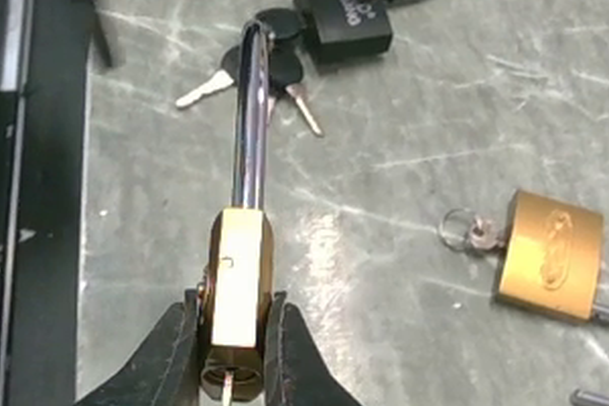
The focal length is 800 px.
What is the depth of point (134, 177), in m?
0.460
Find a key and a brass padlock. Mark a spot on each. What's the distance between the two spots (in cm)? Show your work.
Key: pixel (285, 65), depth ≈ 48.2 cm
Brass padlock: pixel (557, 238), depth ≈ 43.9 cm
Difference across the image ≈ 18.1 cm
Depth difference = 48.2 − 43.9 = 4.3 cm
Total distance = √(difference across the image² + depth difference²) = √(18.1² + 4.3²) = 18.6 cm
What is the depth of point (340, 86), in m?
0.493
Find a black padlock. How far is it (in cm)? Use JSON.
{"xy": [350, 27], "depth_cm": 48.0}
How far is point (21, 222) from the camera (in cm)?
45.0
